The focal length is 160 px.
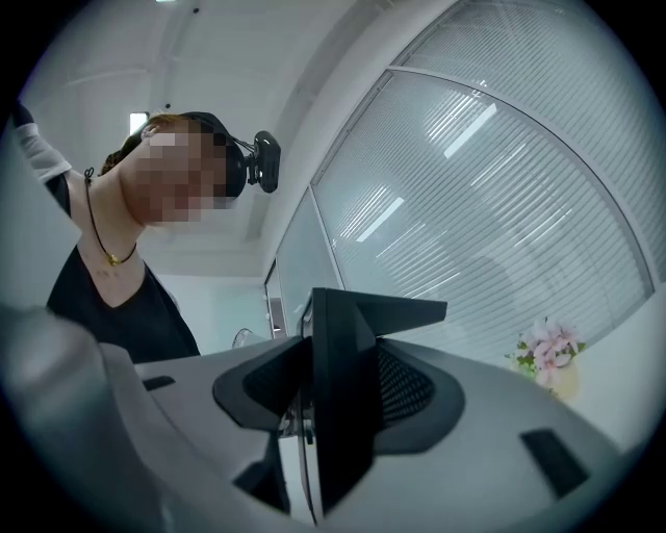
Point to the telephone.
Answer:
(339, 400)

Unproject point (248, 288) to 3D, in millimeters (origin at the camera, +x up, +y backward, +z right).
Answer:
(-414, -2388, -1423)

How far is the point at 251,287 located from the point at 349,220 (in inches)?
87.94

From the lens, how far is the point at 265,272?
7.754ft

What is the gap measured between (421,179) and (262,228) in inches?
116.45

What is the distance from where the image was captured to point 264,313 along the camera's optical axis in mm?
2296

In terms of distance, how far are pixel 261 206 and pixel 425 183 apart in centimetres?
262.3

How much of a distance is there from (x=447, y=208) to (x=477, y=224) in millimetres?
113

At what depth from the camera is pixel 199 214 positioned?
2.102 metres

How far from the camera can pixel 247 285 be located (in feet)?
7.909

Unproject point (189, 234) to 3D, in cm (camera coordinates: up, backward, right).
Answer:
(55.1, -232.9, -273.4)

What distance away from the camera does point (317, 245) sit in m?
1.086

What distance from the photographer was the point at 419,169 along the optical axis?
535 millimetres

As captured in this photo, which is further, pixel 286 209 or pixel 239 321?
pixel 239 321

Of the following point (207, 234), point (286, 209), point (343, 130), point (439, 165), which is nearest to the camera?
point (439, 165)

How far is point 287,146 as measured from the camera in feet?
5.949

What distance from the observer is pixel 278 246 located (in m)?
1.853
